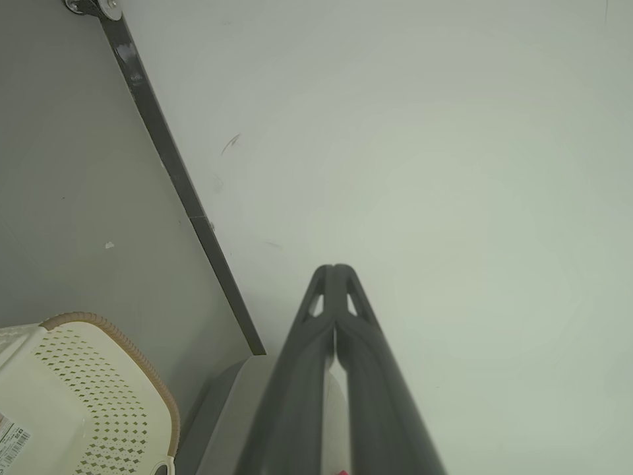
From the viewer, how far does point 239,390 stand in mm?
694

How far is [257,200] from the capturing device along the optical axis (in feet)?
2.394

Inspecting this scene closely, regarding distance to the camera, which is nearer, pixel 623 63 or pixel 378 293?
pixel 623 63

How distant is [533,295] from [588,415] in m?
0.585

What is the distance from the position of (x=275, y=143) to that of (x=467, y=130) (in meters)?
0.369

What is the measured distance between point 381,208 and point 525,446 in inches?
43.32

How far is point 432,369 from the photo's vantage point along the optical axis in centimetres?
94.7

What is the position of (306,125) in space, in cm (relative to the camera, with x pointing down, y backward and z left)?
(-21.6, -61.9, 1.7)

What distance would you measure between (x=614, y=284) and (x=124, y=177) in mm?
1062

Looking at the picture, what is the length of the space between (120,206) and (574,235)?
2.950 feet

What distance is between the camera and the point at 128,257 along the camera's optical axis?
60.3 cm

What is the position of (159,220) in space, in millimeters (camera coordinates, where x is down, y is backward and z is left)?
(-37, -683, 322)

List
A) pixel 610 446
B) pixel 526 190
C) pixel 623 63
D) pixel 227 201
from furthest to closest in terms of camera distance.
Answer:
pixel 610 446 > pixel 227 201 > pixel 526 190 > pixel 623 63

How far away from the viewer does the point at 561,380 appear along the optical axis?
87.9 centimetres

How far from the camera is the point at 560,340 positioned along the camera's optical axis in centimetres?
79.7

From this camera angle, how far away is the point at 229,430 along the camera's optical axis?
0.622 meters

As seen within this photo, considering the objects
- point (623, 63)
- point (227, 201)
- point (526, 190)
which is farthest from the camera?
point (227, 201)

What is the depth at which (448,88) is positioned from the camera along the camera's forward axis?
53.8 cm

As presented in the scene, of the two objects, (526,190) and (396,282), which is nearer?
(526,190)

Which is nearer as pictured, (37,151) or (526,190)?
(37,151)

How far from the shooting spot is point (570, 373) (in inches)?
33.74

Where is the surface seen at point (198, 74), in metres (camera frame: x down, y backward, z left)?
(-0.303, -0.598, 0.217)

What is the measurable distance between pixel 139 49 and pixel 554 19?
0.707 meters
